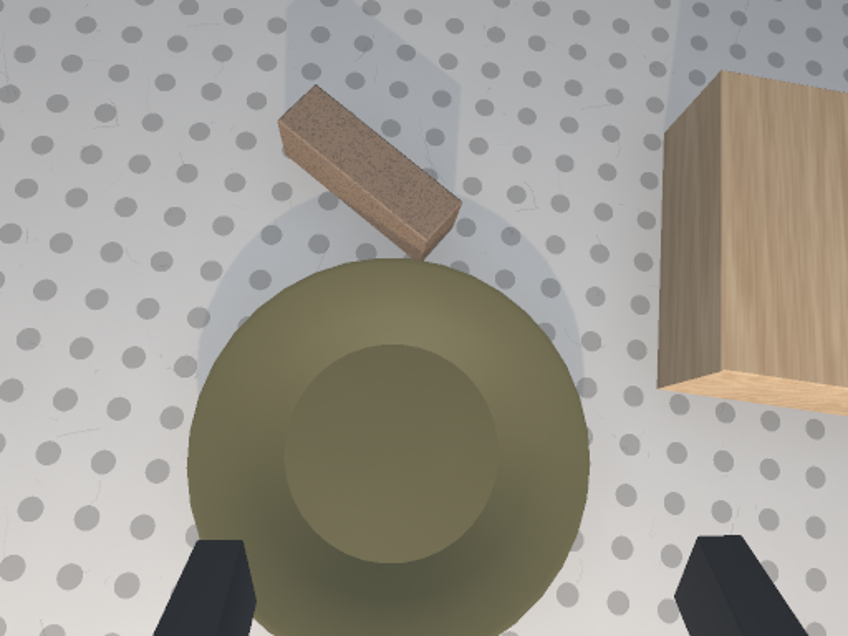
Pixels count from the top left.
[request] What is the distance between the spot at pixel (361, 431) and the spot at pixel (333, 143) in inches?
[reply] About 5.2 inches.
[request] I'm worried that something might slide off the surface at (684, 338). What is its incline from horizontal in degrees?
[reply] About 90 degrees.
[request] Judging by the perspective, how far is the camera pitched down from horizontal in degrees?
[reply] About 75 degrees.
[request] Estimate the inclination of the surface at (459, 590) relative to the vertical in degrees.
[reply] About 65 degrees.
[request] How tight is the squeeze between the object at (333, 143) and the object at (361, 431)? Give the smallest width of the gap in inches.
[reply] About 0.2 inches.
